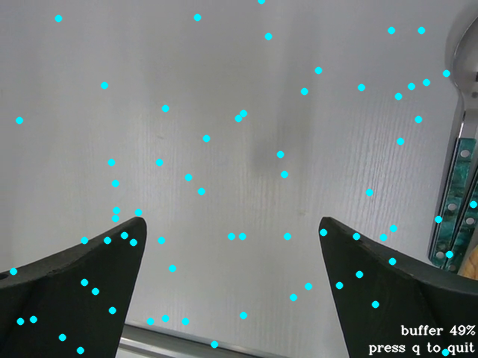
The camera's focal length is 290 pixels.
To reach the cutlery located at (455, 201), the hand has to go right.
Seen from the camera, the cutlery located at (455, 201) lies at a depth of 24.8 cm.
